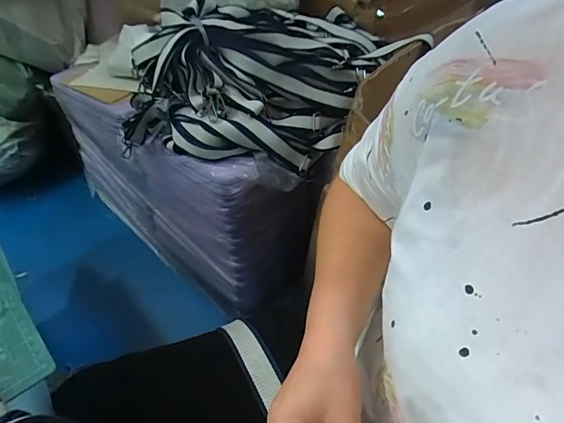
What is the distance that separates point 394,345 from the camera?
0.262m

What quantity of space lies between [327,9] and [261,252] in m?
0.602

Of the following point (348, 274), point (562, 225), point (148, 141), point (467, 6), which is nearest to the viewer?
point (562, 225)

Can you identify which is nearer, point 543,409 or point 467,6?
point 543,409

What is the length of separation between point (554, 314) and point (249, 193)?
2.182 feet

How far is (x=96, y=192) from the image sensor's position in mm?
1390

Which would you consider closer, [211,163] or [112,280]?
[211,163]

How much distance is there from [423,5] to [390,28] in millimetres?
116

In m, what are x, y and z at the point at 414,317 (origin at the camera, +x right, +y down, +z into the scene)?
(0.083, 0.066, 0.250)

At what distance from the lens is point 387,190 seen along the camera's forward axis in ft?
1.160

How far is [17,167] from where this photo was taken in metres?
1.350

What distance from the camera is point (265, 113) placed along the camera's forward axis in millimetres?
803

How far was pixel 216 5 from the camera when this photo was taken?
0.810 m

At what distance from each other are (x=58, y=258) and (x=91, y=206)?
0.818ft

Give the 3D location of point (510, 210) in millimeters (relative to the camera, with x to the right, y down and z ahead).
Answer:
(126, 0, 219)

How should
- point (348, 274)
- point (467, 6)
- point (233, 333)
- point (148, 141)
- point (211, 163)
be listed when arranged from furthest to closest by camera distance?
point (467, 6) > point (148, 141) > point (211, 163) > point (233, 333) > point (348, 274)

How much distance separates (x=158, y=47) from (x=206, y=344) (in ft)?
1.873

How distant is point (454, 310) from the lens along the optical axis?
0.760ft

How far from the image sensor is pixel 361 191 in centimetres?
40.0

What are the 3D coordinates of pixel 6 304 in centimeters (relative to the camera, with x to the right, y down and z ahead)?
(-24.7, 8.4, 36.1)

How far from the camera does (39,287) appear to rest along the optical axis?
1131 millimetres

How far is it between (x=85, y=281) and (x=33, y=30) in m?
0.757

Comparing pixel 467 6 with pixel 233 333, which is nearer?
pixel 233 333
